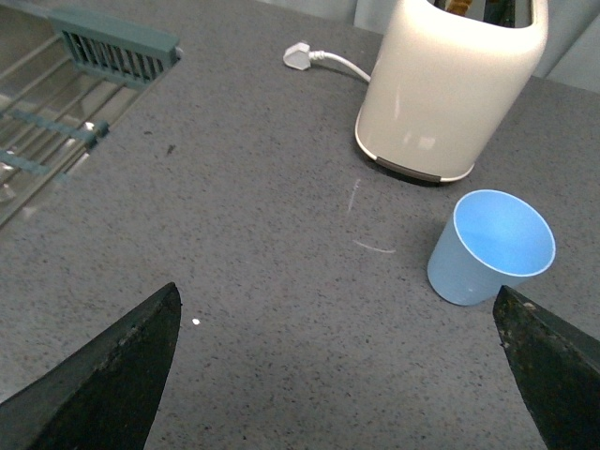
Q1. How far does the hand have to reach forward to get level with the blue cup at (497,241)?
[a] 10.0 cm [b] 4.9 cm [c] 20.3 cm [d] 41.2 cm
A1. c

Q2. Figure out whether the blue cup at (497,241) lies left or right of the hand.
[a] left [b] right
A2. b

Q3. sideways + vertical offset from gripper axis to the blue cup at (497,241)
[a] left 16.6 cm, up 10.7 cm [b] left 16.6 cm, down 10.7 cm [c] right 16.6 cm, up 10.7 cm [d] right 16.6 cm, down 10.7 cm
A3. d

